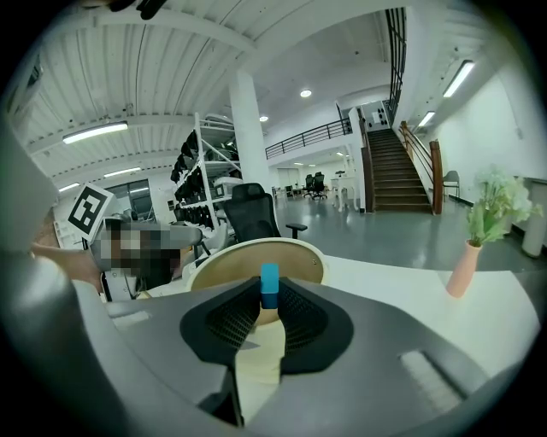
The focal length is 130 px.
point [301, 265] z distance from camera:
0.20 m
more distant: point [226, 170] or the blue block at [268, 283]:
point [226, 170]
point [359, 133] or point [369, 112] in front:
point [359, 133]
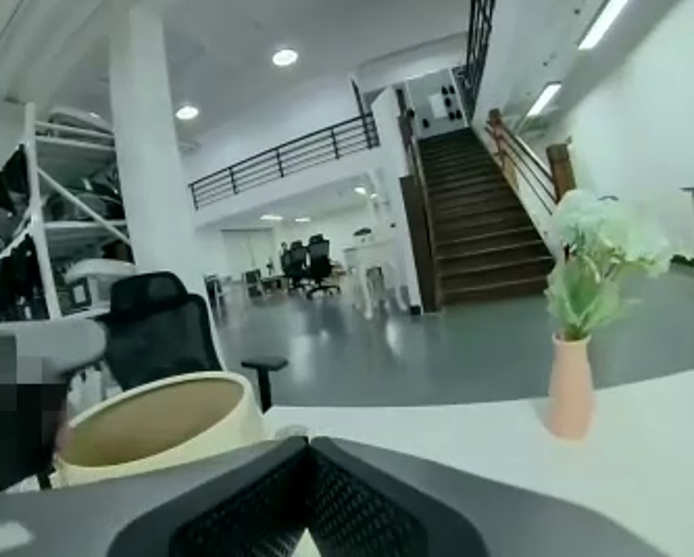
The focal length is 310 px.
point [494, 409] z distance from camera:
0.44 m
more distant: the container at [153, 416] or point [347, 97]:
point [347, 97]
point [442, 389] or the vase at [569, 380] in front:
the vase at [569, 380]
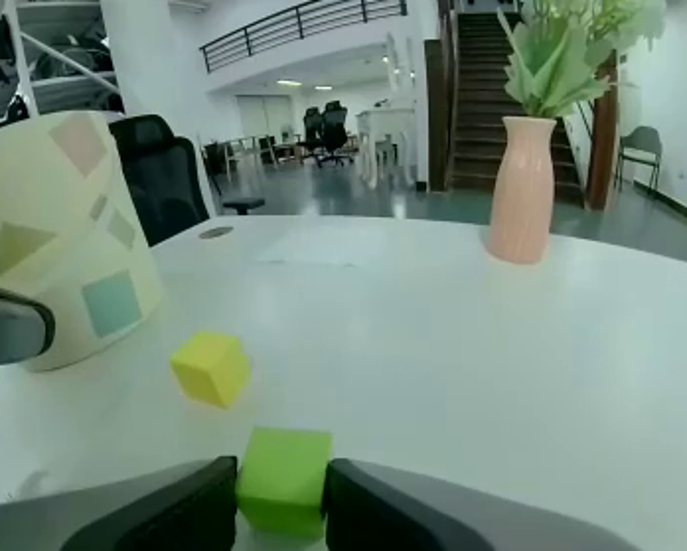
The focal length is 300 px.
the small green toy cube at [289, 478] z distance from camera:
0.09 m
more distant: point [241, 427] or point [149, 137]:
point [149, 137]
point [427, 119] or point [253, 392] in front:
point [253, 392]
